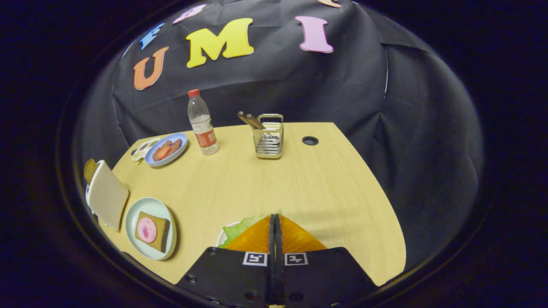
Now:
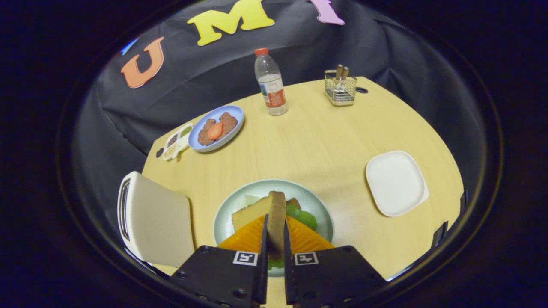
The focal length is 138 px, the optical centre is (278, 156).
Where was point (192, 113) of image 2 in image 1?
[169, 128]
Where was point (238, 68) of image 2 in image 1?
[211, 97]
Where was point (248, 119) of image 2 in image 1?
[188, 150]
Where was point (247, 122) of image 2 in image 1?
[185, 153]
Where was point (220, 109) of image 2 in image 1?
[178, 134]
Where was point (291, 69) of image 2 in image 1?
[259, 105]
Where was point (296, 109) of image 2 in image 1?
[223, 152]
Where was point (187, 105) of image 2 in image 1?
[167, 120]
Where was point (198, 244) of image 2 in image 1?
[124, 220]
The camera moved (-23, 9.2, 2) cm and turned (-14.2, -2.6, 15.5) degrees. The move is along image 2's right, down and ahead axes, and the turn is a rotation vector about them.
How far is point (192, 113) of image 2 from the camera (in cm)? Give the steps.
Match in image 1: (169, 128)
Lens distortion: too large to triangulate
Depth ≈ 59.9 cm
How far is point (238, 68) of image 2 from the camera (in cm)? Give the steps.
Match in image 1: (211, 97)
Lens distortion: too large to triangulate
Depth ≈ 49.0 cm
